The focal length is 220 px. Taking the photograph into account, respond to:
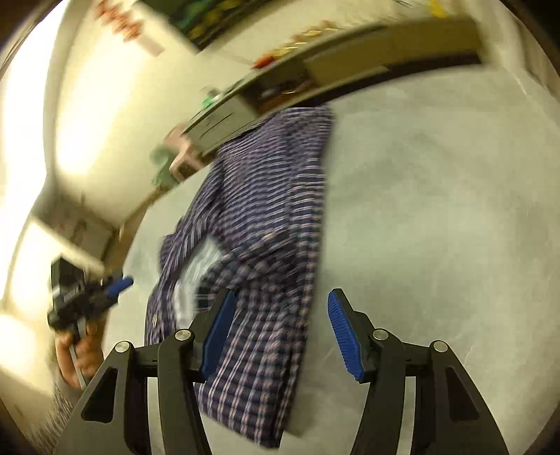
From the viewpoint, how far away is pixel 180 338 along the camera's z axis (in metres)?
0.070

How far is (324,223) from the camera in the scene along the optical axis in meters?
0.262

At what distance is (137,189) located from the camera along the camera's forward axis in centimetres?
298.5

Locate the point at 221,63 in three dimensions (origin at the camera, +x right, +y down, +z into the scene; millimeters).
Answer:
(-501, -1514, 1406)

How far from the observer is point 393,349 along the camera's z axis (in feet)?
0.208

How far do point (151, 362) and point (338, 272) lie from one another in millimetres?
191

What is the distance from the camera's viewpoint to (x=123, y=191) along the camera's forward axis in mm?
3040

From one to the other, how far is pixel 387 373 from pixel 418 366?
1.7cm

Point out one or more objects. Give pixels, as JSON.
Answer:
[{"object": "shirt", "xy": [273, 244]}]

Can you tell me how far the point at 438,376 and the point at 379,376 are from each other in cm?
2.3

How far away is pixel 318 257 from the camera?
9.41 inches

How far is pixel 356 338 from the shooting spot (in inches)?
2.94

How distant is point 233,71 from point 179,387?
2.096 meters

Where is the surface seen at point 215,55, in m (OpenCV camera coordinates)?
(-0.546, -1.567, 1.328)

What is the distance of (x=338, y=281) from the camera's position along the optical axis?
0.689 feet
